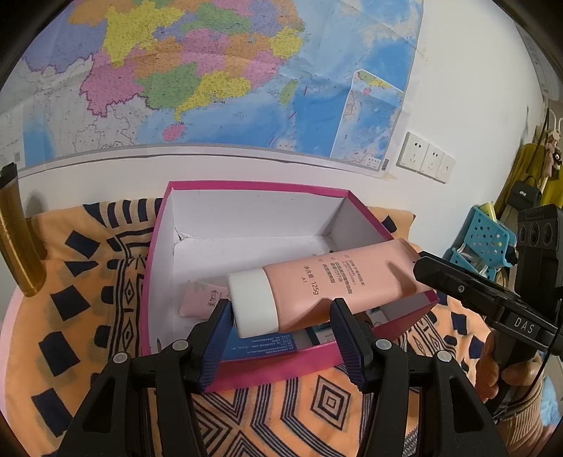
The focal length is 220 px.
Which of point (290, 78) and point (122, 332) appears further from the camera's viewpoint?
point (290, 78)

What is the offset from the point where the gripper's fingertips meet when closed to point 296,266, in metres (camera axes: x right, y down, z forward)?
(0.009, -0.023, 0.001)

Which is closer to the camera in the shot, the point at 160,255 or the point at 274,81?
the point at 160,255

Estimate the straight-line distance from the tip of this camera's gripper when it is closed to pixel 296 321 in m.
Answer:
0.017

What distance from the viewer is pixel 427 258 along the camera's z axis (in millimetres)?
128

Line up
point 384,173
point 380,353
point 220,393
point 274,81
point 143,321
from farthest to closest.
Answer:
point 384,173, point 274,81, point 220,393, point 143,321, point 380,353

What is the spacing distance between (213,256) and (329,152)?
271 millimetres

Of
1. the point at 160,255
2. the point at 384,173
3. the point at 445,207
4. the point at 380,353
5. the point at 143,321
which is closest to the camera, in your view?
the point at 380,353

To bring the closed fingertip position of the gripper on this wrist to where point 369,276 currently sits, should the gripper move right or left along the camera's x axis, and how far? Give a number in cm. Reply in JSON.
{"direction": "right", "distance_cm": 6.0}

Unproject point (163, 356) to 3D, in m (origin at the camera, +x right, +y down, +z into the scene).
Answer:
(-0.044, 0.041, 0.064)

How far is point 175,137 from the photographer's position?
0.896ft

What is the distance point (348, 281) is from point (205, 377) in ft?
0.329

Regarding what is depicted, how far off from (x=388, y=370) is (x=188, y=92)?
1.193 feet

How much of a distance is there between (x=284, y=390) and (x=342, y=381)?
2.75 inches

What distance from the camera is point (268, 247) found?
0.360 m

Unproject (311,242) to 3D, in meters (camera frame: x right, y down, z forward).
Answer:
(0.054, -0.008, 0.395)

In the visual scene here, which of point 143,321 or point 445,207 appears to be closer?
point 143,321

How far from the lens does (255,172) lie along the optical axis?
35.4 cm

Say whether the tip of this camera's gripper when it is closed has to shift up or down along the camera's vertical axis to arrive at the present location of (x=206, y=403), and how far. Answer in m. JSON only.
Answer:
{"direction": "down", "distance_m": 0.121}

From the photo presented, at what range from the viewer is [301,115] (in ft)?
1.001

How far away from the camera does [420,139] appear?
379mm

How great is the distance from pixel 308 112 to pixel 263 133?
84mm

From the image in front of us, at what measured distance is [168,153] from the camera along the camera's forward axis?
0.285 m

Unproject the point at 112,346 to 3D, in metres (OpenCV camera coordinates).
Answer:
(-0.197, 0.115, 0.173)

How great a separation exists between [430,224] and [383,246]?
609mm

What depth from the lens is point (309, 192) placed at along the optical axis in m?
0.337

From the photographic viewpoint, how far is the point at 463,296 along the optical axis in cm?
10.4
